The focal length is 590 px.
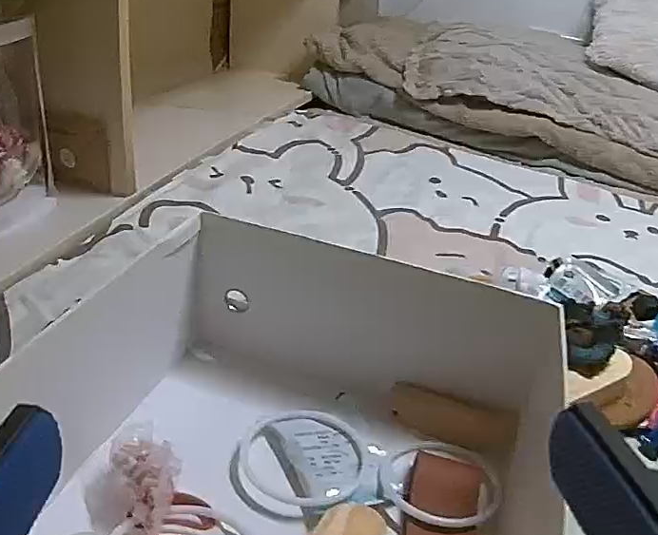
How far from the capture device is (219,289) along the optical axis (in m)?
0.435

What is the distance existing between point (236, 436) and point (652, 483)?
332mm

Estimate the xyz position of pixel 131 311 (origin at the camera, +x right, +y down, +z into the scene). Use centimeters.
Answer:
(-12.3, 2.8, 35.0)

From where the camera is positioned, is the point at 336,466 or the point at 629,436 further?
the point at 629,436

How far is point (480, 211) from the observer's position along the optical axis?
79.5 centimetres

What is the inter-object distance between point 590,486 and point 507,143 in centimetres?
100.4

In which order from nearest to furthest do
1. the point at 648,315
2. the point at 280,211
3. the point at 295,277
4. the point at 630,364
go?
1. the point at 295,277
2. the point at 630,364
3. the point at 648,315
4. the point at 280,211

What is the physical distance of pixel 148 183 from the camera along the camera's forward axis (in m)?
0.657

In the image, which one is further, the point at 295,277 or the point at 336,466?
the point at 295,277

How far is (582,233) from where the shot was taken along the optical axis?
0.779m

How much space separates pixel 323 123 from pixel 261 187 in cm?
29.5

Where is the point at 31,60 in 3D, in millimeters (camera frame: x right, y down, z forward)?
(-302, -210, 514)

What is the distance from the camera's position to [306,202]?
0.730 meters

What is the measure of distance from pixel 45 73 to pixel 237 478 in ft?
1.578

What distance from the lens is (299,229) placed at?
670 mm

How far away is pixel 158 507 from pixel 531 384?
0.255m

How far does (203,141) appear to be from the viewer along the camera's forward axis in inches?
31.82

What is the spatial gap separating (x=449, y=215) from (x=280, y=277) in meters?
0.413

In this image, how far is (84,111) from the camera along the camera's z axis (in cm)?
58.3

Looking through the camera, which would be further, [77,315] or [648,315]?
[648,315]

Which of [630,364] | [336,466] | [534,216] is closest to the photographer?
[336,466]

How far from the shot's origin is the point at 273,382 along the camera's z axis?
1.412ft

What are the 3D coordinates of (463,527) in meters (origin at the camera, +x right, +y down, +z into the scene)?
(0.082, 0.157, 0.322)
